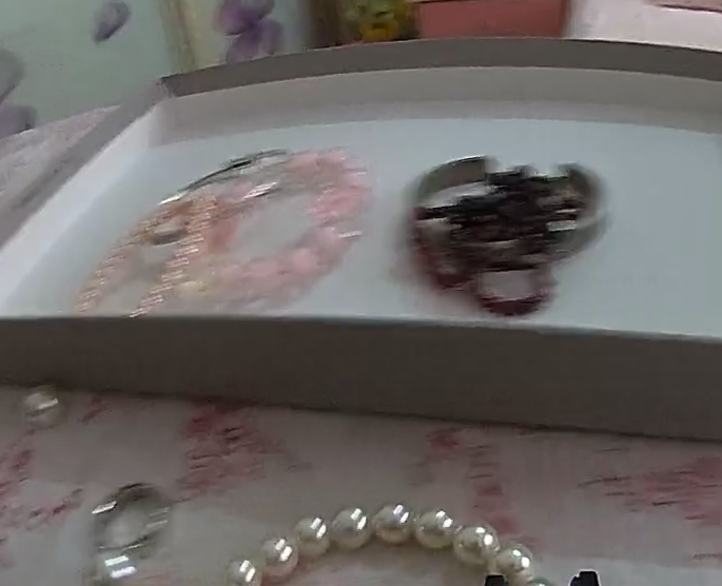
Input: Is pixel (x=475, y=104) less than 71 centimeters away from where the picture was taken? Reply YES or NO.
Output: YES
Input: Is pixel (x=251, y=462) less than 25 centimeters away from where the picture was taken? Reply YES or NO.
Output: YES
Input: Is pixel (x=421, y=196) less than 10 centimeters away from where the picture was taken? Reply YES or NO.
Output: NO
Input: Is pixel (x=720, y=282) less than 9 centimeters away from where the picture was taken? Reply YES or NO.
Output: NO
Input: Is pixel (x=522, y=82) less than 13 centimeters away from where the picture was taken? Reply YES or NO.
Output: NO
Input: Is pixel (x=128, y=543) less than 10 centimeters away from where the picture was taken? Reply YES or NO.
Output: NO
